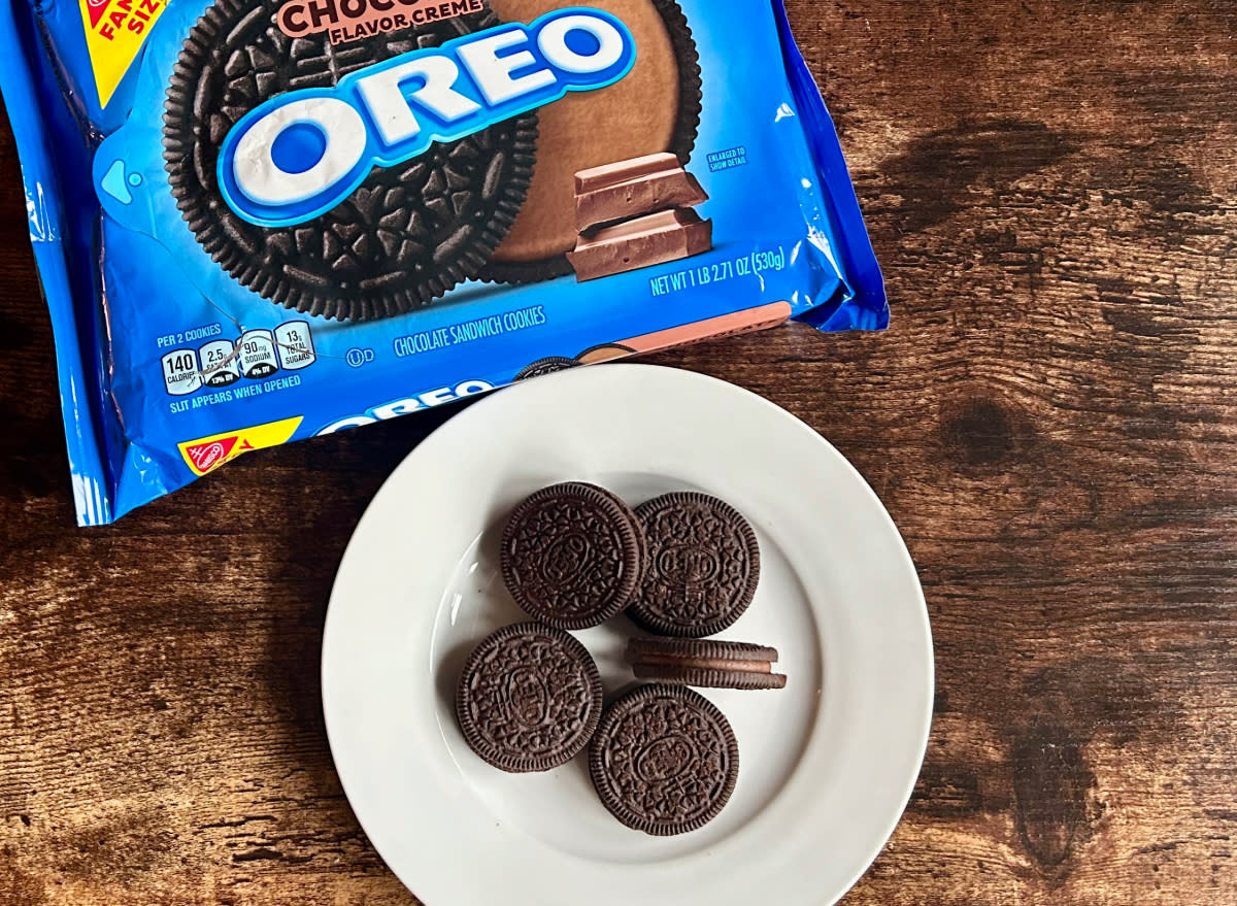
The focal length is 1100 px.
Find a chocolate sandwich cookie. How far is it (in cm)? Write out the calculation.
Position in the image: (705, 664)
Endpoints: (627, 657), (784, 676)
Apparent size = √((784 − 627)² + (676 − 657)²) = 158 px
Physical size ≈ 4.5 cm
Depth = focal length × physical size ÷ apparent size = 1100 × 4.5 ÷ 158 = 31.3 cm
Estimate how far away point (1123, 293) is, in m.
0.347
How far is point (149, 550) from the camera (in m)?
0.332
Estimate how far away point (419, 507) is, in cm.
31.7
